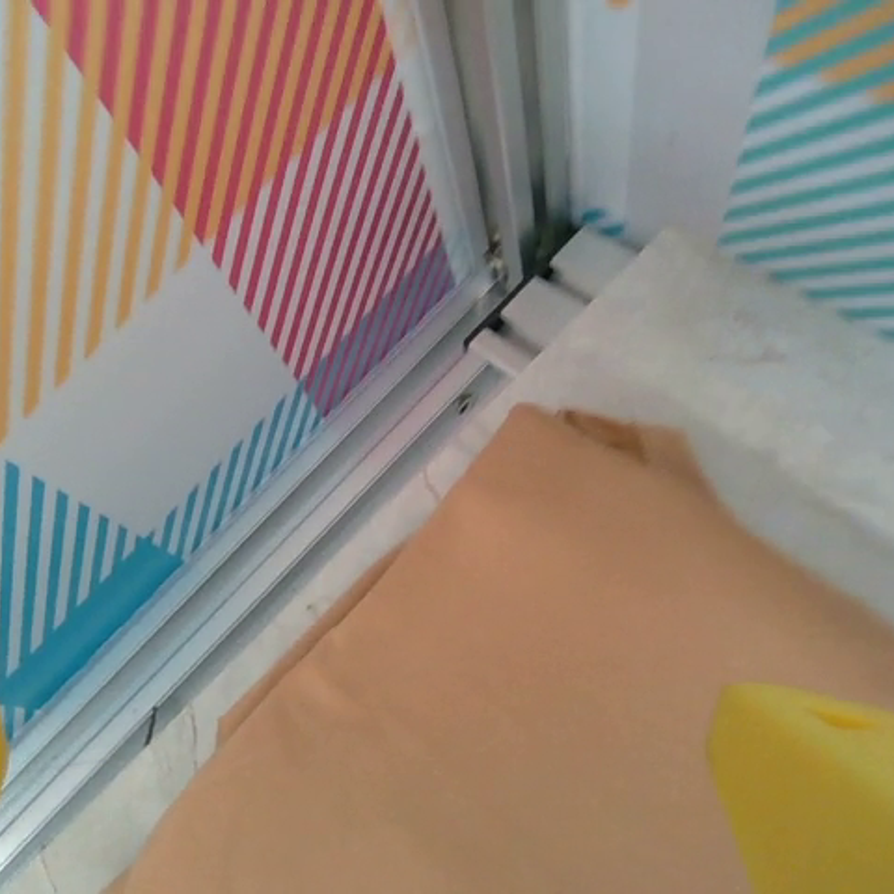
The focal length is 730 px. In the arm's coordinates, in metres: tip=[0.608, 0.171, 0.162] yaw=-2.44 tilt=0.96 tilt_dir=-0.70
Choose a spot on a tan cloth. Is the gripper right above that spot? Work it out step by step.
Tan cloth: at (490, 731)
Where the gripper would land: (453, 777)
Offset right in the image: about 0.010 m
Offset up in the image: about 0.011 m
Image right, in the arm's axes = (cos(yaw), sin(yaw)) = (cos(-2.44), sin(-2.44)) = (-0.764, -0.645)
Image up, in the arm's axes = (-sin(yaw), cos(yaw)) = (0.645, -0.764)
Move = offset right * image right + offset up * image up = 0.010 * (-0.764, -0.645) + 0.011 * (0.645, -0.764) = (-0.001, -0.015) m
Goal = tip + move = (0.608, 0.171) + (-0.001, -0.015) = (0.607, 0.156) m
Distance to move = sqrt((-0.001)^2 + (-0.015)^2) = 0.015 m
Lined up (within 0.02 m)? 0.015 < 0.02, so yes
